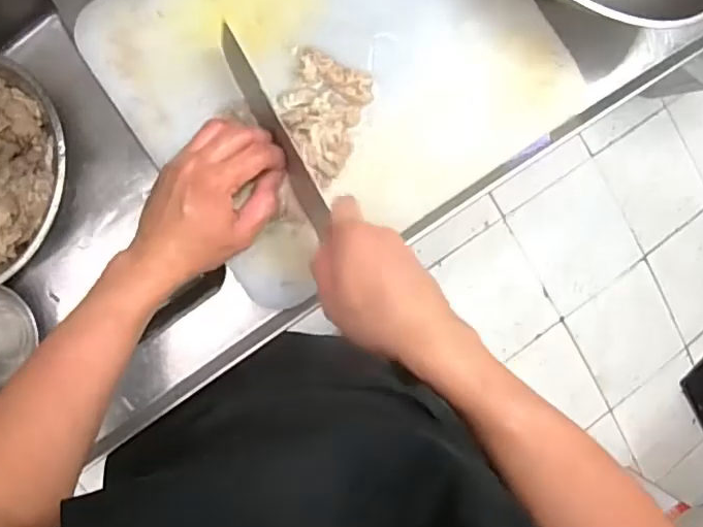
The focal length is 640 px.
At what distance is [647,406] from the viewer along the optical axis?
5.240 ft

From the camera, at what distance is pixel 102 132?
88.2 cm

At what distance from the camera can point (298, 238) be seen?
1.828ft

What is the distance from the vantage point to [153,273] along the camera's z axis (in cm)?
46.6

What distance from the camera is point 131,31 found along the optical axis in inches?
20.65

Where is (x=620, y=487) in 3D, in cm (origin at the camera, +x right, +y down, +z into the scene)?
(18.0, 14.4, 37.4)

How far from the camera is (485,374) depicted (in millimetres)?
410

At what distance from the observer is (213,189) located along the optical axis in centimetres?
46.2

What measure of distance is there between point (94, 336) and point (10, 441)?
0.340 feet

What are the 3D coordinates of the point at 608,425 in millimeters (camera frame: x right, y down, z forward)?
(702, 427, 1586)

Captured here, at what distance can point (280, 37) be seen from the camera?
1.808 feet

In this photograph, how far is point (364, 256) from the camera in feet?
1.465

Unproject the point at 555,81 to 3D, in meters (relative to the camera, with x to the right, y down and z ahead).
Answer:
(0.201, -0.183, 0.591)
